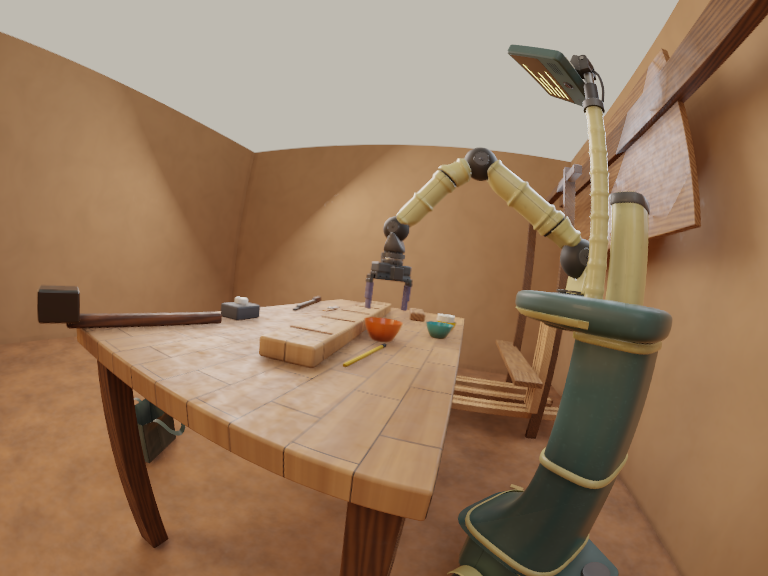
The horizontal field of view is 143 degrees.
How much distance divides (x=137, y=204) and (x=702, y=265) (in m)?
4.833

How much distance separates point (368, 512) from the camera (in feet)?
1.128

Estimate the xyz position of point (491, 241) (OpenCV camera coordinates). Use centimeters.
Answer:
(130.4, -56.4, 354.9)

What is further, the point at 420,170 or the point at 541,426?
the point at 420,170

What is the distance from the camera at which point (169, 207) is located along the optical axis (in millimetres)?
3165

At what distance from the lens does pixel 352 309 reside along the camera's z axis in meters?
1.341

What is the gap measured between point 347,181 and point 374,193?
44.8cm

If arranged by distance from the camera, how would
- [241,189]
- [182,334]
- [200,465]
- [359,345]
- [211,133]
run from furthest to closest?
[241,189] > [211,133] > [200,465] > [359,345] > [182,334]

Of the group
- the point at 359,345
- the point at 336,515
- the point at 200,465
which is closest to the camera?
the point at 359,345

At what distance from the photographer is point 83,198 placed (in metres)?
1.978

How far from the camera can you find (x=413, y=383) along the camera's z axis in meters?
0.627

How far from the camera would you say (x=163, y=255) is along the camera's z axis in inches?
126.24

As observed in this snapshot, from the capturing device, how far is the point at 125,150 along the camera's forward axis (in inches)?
91.90

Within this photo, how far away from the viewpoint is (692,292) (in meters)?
0.981

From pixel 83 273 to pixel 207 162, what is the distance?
2.296 m

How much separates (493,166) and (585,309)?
448 millimetres

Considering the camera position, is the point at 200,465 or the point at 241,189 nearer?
the point at 200,465

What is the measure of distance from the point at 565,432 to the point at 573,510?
0.216 metres

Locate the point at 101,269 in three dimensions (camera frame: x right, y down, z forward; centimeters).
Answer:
(-307.9, -20.2, 234.9)

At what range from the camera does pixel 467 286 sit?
363.5 cm

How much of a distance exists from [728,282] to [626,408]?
3.305 ft

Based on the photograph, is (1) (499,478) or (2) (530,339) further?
(2) (530,339)

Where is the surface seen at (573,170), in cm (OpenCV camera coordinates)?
(122.1, -75.7, 162.3)
